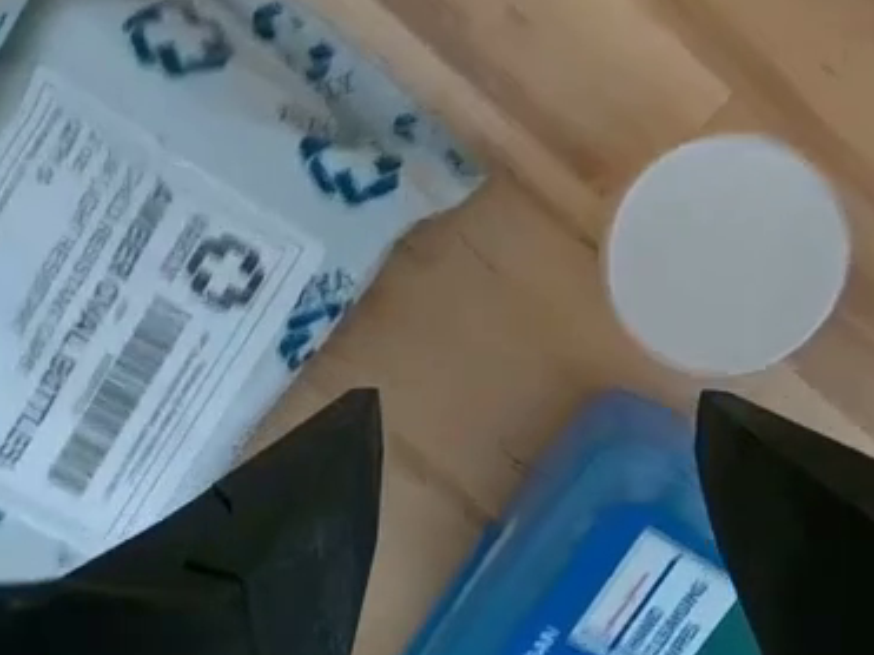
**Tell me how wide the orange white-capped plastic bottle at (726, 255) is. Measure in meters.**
0.046 metres

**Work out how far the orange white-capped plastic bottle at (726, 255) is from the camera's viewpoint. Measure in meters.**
0.143 metres

